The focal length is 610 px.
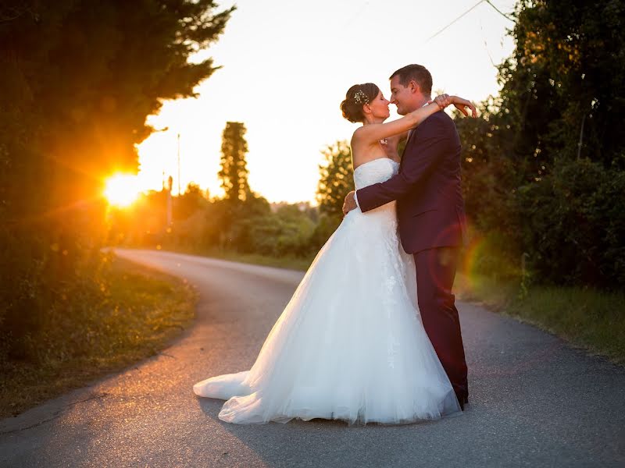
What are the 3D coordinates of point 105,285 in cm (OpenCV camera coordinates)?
(-396, 100, 1169)

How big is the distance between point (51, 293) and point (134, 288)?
7236 millimetres

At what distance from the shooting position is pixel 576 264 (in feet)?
31.4

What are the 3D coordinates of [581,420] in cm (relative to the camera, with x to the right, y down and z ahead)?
(174, 121, 394)

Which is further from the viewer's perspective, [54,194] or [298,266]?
[298,266]

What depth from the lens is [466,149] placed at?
562 inches

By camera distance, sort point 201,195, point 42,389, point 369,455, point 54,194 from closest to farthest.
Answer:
point 369,455 < point 42,389 < point 54,194 < point 201,195

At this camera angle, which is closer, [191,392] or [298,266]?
[191,392]

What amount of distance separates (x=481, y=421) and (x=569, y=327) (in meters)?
3.80

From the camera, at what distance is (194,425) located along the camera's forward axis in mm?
4545

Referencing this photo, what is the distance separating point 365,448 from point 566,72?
8.50m

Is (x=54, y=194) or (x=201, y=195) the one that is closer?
(x=54, y=194)

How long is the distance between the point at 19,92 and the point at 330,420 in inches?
203

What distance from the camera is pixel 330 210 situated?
93.3ft

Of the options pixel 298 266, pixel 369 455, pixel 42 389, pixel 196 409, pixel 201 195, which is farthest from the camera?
pixel 201 195

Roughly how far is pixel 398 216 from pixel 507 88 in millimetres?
8301

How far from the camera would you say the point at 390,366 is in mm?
4467

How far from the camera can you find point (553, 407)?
4.29 m

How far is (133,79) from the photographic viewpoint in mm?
8858

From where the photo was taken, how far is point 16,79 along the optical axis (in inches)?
266

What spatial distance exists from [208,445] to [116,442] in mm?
716

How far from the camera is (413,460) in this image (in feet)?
11.5

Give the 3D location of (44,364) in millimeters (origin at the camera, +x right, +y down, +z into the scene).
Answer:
(-3081, 1502, 7000)
